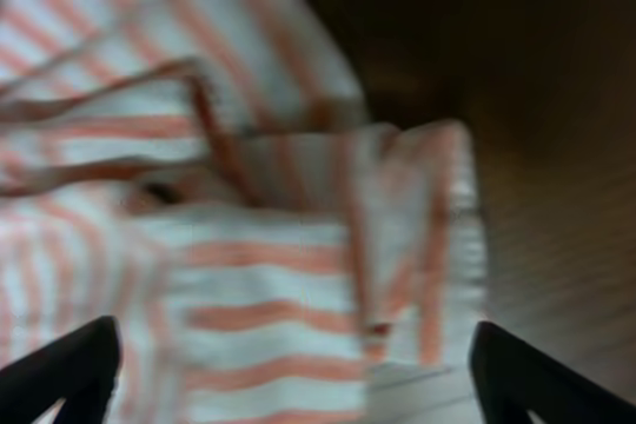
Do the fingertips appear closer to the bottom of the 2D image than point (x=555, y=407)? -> No.
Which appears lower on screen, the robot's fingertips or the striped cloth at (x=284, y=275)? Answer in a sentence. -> The robot's fingertips are lower in the picture.
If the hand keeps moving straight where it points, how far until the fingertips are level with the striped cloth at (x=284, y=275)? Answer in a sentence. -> The along-axis distance from the fingertips to the striped cloth at (x=284, y=275) works out to 0.047 metres.
